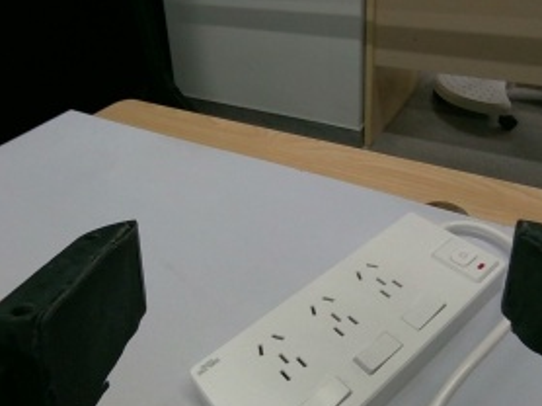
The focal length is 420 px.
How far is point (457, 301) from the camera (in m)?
0.273
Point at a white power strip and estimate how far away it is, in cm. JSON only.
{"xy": [303, 377], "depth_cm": 24.3}
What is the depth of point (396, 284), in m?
0.289
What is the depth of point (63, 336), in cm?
6.4
